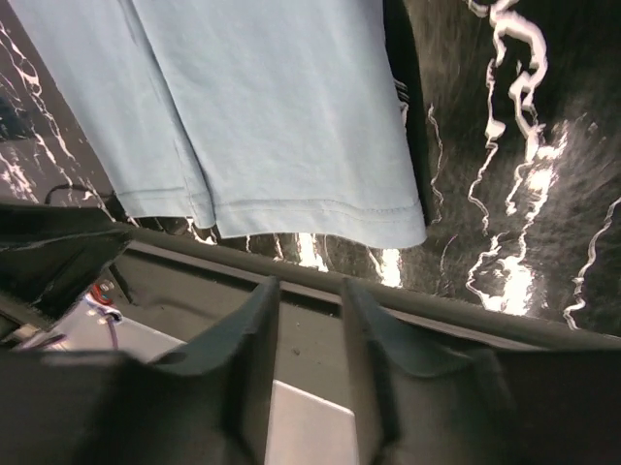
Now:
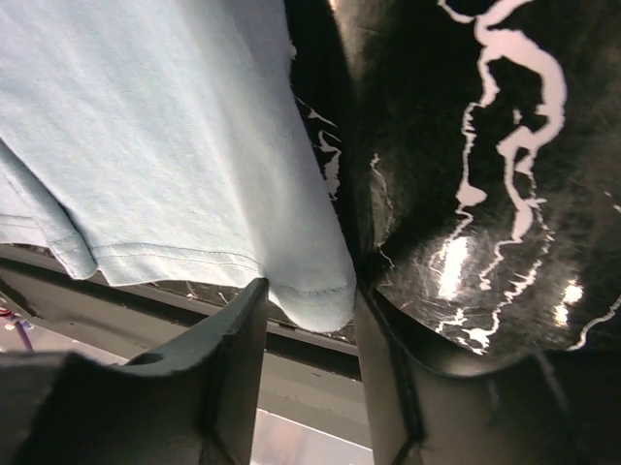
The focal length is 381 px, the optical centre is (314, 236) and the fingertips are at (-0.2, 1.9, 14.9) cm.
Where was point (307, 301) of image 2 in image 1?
[384, 218]
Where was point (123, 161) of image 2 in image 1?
[257, 128]
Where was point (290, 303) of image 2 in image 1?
[370, 224]
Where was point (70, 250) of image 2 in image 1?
[201, 203]
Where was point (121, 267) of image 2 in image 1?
[233, 221]
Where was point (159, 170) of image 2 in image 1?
[282, 132]
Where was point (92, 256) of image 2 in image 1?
[214, 211]
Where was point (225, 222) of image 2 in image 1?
[323, 171]
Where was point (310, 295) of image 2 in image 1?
[386, 213]
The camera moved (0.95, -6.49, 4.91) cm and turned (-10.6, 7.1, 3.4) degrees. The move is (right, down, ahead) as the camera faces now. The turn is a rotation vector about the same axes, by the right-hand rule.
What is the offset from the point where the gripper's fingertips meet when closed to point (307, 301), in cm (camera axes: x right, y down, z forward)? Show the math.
Same point in image 1: (384, 218)
Lens distortion: small
Corrected for the turn = (384, 218) rotated by (10.6, -7.1, -3.4) degrees = (334, 144)
Shift in y = 144 - 301 = -157 px
Pixels from centre = 144 - 236 = -92 px
Depth = (focal length × move down - pixels from centre × move ahead) / shift = (381 × (-6.49) - (-92) × 4.91) / (-157) = (-2472.69 - (-451.72)) / (-157) = -2020.97 / (-157) = 12.9 cm
Right of the camera = (x - centre x) × depth / focal length = (307 - 314) × 12.9 / 381 = -0.2 cm
Down from the camera = (y - centre y) × depth / focal length = (301 - 236) × 12.9 / 381 = 2.2 cm
From the fingertips = (right, down, depth) - fingertips = (-0.2, 2.2, 12.9) - (-0.2, 1.9, 14.9) = (0.0, 0.3, -2.0) cm
Between the fingers? maybe
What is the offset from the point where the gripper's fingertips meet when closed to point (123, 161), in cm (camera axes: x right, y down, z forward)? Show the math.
Same point in image 1: (257, 128)
Lens distortion: small
Corrected for the turn = (257, 128) rotated by (10.6, -7.1, -3.4) degrees = (192, 48)
Shift in y = 48 - 161 = -113 px
Pixels from centre = 48 - 236 = -188 px
Depth = (focal length × move down - pixels from centre × move ahead) / shift = (381 × (-6.49) - (-188) × 4.91) / (-113) = (-2472.69 - (-923.08)) / (-113) = -1549.61 / (-113) = 13.7 cm
Right of the camera = (x - centre x) × depth / focal length = (123 - 314) × 13.7 / 381 = -6.9 cm
Down from the camera = (y - centre y) × depth / focal length = (161 - 236) × 13.7 / 381 = -2.7 cm
From the fingertips = (right, down, depth) - fingertips = (-6.9, -2.7, 13.7) - (-0.2, 1.9, 14.9) = (-6.7, -4.6, -1.2) cm
Between the fingers? no
